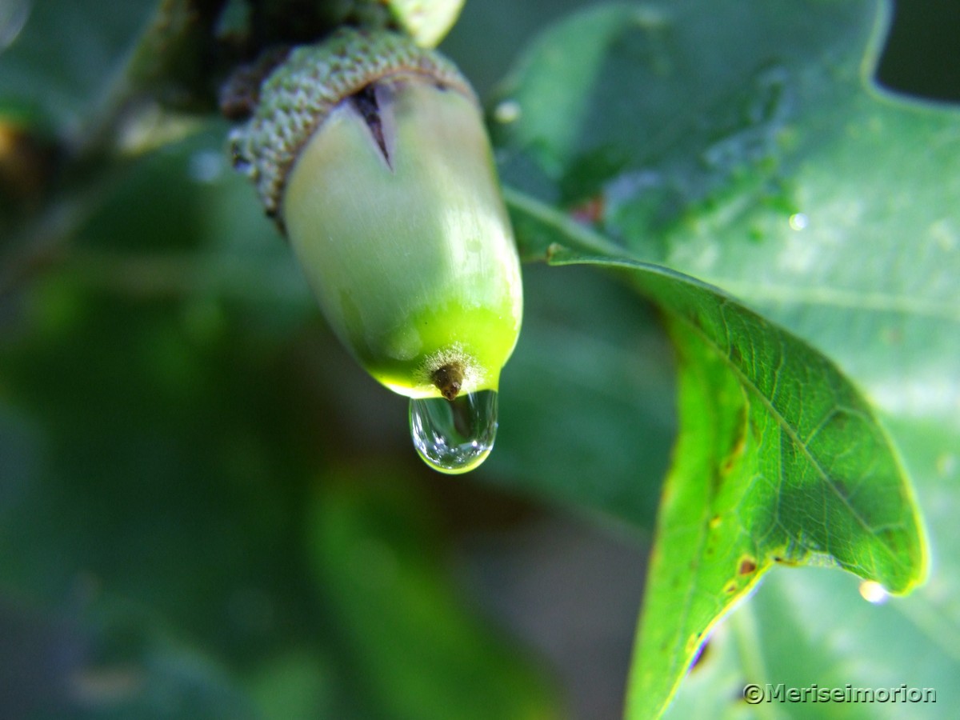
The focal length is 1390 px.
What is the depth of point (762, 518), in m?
0.089
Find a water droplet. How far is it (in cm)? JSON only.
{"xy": [454, 430], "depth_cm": 8.6}
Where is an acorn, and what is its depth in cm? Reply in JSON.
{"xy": [390, 210], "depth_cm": 8.4}
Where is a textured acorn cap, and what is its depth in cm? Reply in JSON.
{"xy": [322, 94], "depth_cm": 9.1}
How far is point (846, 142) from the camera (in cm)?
10.9
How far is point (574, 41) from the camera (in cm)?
11.8
